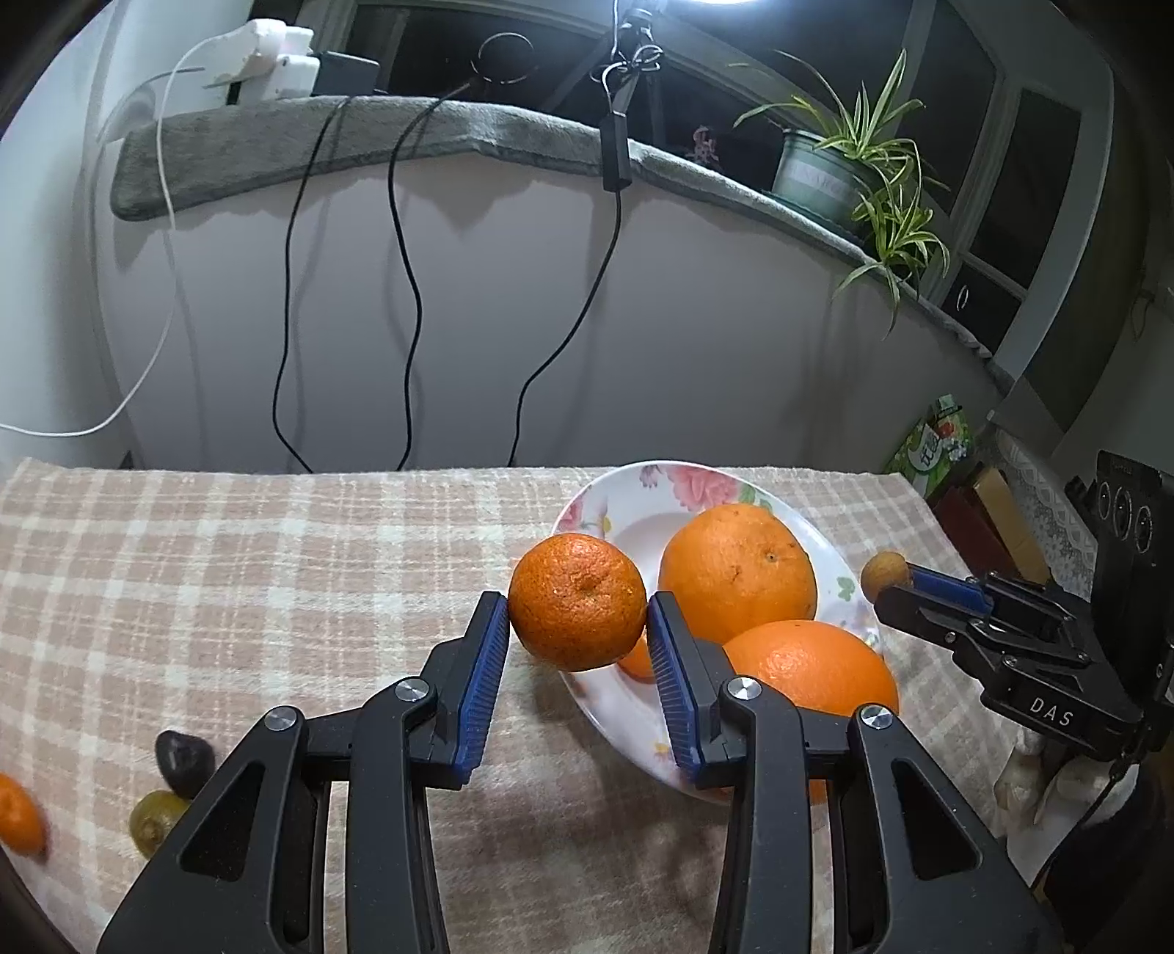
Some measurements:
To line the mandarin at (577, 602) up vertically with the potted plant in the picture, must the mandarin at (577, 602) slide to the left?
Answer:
no
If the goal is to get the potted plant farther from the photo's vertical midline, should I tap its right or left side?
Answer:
left
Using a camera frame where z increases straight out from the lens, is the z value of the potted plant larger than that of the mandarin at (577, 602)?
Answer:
yes
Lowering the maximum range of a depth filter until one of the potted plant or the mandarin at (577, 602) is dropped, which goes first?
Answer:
the potted plant
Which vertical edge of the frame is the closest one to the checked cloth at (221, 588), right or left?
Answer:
left
